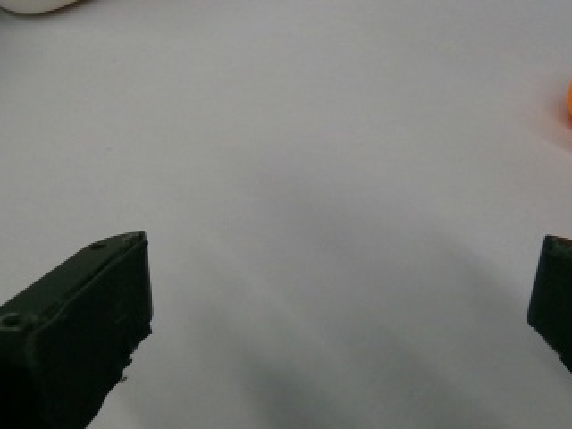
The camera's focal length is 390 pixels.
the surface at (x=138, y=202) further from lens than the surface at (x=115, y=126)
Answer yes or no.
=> No
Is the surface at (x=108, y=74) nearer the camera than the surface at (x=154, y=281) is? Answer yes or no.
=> No
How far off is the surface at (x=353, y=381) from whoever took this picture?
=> 12.2 cm
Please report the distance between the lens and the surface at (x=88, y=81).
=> 22.1 cm
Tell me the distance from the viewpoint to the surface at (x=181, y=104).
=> 20.4 cm
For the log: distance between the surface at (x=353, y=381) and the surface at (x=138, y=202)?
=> 11.3 cm
